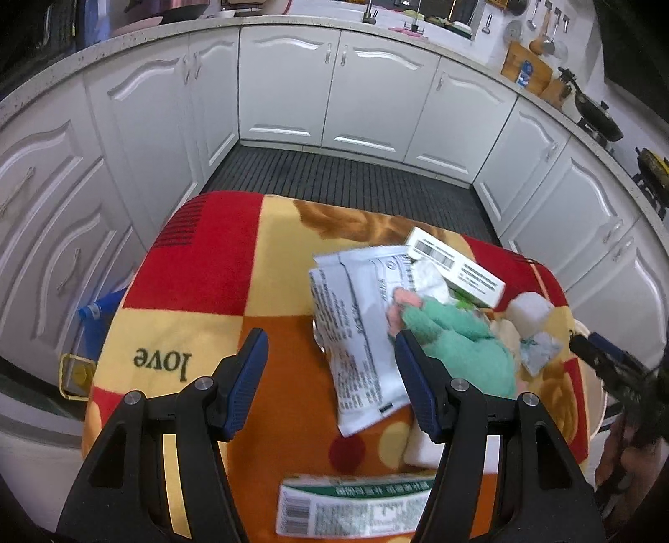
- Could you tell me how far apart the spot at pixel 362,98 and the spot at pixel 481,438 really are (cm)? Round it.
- 130 cm
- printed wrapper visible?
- yep
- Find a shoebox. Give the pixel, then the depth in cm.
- can't see any shoebox
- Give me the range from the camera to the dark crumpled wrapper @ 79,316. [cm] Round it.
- can't see any dark crumpled wrapper
